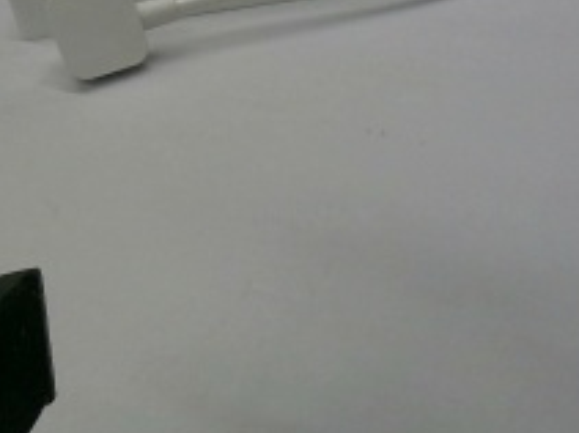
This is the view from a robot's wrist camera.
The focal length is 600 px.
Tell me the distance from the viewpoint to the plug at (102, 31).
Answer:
25.0 centimeters
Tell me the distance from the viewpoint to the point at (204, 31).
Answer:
28.3 centimeters
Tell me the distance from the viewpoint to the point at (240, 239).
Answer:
18.5 centimeters
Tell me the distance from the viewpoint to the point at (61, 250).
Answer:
18.8 centimeters
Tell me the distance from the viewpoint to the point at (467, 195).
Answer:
19.1 centimeters
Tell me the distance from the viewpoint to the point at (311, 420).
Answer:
14.0 centimeters
